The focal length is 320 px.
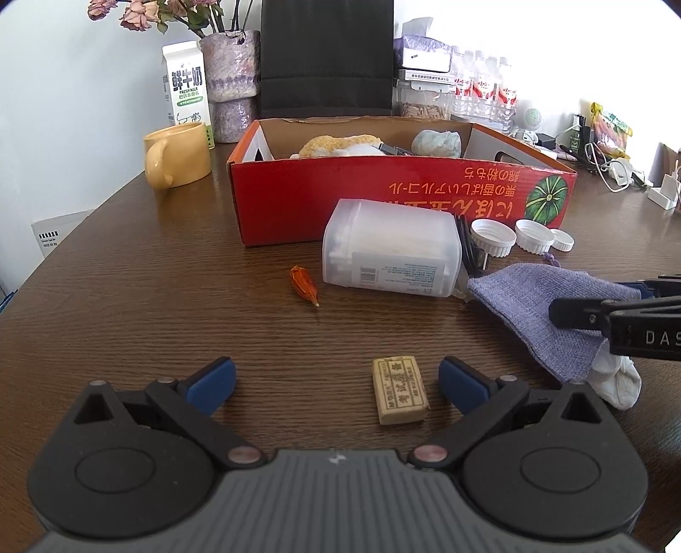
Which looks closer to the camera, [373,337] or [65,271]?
[373,337]

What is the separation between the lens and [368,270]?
188 mm

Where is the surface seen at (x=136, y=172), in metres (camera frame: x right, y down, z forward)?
(-0.543, -0.302, 0.693)

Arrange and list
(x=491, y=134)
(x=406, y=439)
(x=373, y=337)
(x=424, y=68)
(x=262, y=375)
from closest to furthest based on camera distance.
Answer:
1. (x=406, y=439)
2. (x=262, y=375)
3. (x=373, y=337)
4. (x=491, y=134)
5. (x=424, y=68)

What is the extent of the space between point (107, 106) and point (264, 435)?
89.7cm

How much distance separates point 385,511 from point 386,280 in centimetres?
15.4

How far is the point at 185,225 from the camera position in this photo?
0.942ft

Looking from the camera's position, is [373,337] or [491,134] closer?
[373,337]

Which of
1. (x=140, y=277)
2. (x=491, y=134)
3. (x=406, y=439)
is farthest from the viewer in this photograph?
(x=491, y=134)

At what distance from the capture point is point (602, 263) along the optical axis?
23.9 centimetres

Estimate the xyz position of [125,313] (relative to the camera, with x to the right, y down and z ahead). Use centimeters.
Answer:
(-15.1, 2.1, 18.8)

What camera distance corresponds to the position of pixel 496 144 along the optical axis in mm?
367

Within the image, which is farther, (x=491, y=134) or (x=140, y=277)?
(x=491, y=134)

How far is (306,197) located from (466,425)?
192 millimetres

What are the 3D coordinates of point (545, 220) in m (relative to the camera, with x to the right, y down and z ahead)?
(0.211, -0.065, 0.271)

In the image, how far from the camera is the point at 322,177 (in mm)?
216

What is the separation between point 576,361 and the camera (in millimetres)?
135

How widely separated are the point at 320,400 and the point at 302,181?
0.148m

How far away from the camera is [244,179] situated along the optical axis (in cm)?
20.9

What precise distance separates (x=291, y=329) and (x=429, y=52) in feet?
1.857

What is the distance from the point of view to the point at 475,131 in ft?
1.344

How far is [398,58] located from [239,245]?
48.6cm

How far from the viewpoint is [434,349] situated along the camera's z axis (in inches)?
6.59
